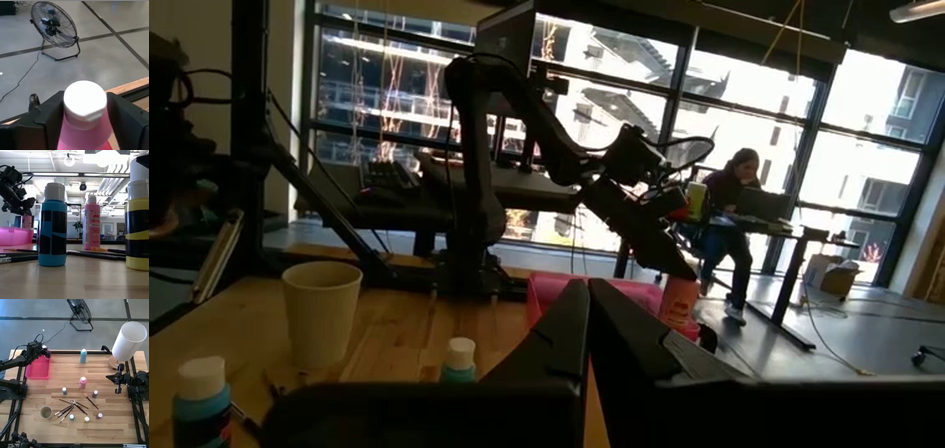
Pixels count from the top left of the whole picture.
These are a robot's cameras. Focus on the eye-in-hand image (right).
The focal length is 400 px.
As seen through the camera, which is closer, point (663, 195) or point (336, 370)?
point (336, 370)

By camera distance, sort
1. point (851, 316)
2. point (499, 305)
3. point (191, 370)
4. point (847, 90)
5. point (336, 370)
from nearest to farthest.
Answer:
1. point (191, 370)
2. point (336, 370)
3. point (499, 305)
4. point (851, 316)
5. point (847, 90)

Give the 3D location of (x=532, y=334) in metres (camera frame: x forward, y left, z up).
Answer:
(0.073, 0.004, -0.020)

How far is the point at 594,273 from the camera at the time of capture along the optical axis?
3.307 metres

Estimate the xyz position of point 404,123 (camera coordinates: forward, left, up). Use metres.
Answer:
(3.337, 1.241, 0.830)

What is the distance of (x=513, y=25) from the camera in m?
1.149

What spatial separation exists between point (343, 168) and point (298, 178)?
2.155 feet

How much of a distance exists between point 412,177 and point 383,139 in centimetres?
241.4

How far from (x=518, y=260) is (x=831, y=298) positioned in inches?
114.97

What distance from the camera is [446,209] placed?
40.68 inches

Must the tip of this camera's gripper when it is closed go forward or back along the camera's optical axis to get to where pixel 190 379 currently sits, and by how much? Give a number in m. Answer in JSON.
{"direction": "forward", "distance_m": 0.183}

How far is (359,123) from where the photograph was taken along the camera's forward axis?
329.2 cm

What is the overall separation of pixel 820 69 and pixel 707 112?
3.644 ft

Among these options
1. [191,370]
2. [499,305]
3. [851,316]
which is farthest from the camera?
[851,316]

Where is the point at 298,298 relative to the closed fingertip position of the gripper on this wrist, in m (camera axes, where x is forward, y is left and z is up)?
(0.331, 0.292, -0.064)

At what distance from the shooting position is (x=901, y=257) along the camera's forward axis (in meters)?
4.303

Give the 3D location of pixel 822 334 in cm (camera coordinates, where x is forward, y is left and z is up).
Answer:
(298.5, -198.5, -81.5)

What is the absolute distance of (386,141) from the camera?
3340 millimetres

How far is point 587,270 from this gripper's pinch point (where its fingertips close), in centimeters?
323.9

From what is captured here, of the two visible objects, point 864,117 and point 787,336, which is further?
point 864,117

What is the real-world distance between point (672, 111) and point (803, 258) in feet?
5.439

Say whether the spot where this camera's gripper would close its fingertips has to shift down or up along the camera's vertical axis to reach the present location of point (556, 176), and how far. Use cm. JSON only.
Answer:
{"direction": "up", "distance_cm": 9.1}

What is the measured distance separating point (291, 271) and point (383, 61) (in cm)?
326.3

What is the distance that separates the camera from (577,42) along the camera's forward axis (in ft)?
11.243

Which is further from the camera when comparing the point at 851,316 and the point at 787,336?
the point at 851,316

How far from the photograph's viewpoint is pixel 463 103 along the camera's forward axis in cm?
67.3

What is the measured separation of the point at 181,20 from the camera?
271.3 cm
